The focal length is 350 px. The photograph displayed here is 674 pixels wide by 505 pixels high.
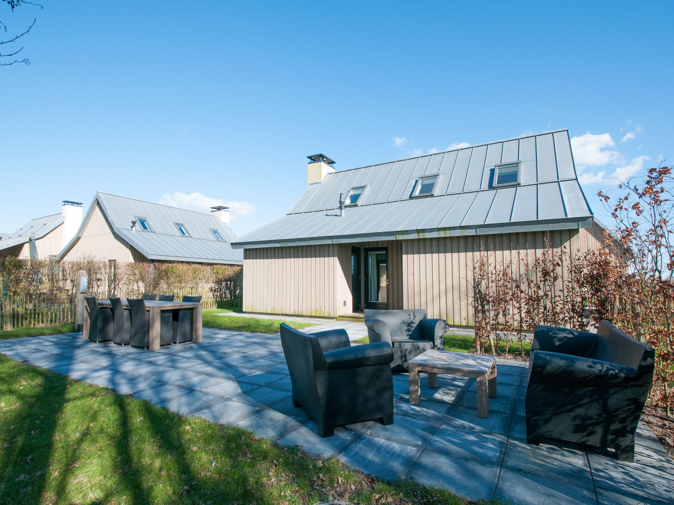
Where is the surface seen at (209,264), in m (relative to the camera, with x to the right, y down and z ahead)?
(-7.11, 0.65, 19.69)

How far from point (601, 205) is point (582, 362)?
2194 millimetres

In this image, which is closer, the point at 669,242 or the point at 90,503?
the point at 90,503

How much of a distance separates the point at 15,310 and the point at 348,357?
10207 millimetres

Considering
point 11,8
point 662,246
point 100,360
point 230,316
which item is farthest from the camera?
point 230,316

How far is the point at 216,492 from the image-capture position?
218cm

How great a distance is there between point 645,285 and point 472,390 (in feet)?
7.14

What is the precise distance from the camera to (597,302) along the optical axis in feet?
16.7

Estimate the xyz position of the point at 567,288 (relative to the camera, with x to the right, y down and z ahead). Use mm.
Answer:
(4069, 643, 6262)

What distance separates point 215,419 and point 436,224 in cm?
726

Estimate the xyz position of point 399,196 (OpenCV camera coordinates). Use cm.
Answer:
(215, -193, 1217)

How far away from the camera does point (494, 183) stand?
10617 millimetres

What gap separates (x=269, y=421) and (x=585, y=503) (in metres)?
2.41

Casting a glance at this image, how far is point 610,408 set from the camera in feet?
8.48

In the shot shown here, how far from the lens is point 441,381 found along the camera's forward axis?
4660mm

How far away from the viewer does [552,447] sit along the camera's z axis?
2.78 m

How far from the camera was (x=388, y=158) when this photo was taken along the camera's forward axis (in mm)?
14484

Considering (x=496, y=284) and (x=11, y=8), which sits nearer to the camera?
(x=11, y=8)

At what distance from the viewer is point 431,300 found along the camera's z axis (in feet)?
30.3

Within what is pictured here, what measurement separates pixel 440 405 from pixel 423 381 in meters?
0.93

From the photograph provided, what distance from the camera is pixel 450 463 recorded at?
2.51 m

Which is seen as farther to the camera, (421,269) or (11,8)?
(421,269)

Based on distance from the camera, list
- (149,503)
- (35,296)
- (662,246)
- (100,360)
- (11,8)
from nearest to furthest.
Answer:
1. (149,503)
2. (11,8)
3. (662,246)
4. (100,360)
5. (35,296)
